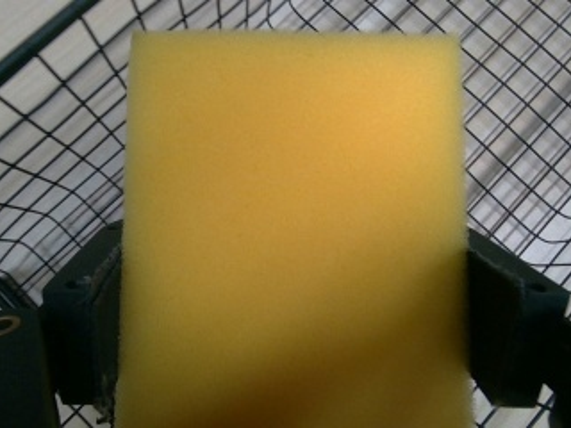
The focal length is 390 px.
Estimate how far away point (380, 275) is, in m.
0.077
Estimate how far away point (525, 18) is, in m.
0.167
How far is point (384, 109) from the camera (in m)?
0.078
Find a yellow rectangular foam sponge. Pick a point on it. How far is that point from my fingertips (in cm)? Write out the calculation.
Where the fingertips would meet: pixel (281, 239), depth ≈ 11.4 cm
Yellow rectangular foam sponge: pixel (293, 245), depth ≈ 7.6 cm
Forward = object depth - fingertip depth = 7.6 - 11.4 = -3.8 cm
Right of the fingertips ≈ -0.1 cm
Down from the fingertips ≈ -0.1 cm
Distance = sqrt(forward^2 + right^2 + down^2) = sqrt((-3.8)^2 + (-0.1)^2 + (-0.1)^2) = 3.8 cm
